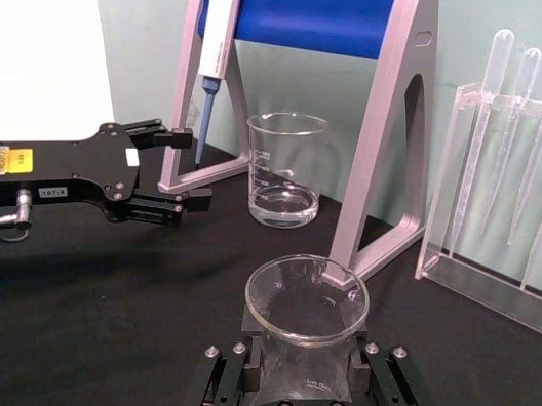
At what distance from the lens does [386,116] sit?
31.7cm

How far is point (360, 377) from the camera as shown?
0.454 ft

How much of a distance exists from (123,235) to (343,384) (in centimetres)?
35.7

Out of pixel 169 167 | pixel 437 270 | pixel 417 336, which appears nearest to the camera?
pixel 417 336

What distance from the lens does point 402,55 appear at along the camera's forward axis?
0.304 m

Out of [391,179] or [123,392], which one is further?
[391,179]

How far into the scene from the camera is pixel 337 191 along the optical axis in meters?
0.543

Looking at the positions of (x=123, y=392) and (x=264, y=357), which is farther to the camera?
(x=123, y=392)

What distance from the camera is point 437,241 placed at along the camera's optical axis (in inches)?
15.61

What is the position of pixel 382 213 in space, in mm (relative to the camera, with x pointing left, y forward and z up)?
(-139, 499, -13)

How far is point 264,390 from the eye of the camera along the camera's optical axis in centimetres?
14.3

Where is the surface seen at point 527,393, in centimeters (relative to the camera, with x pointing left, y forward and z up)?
(-18.0, 28.0, -13.4)

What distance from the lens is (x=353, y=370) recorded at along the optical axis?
0.458ft

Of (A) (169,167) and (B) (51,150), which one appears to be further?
(A) (169,167)

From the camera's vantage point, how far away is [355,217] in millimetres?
346

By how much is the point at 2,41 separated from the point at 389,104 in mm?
839

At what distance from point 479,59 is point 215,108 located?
1.425 feet

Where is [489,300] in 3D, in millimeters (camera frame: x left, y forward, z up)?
(-196, 358, -88)

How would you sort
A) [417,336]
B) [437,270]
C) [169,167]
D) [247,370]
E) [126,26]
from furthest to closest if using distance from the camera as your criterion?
[126,26]
[169,167]
[437,270]
[417,336]
[247,370]

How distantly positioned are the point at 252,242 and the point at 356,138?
0.183 m

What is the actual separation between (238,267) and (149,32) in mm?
581

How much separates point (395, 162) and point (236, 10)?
0.244 metres

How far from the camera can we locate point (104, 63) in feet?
3.145
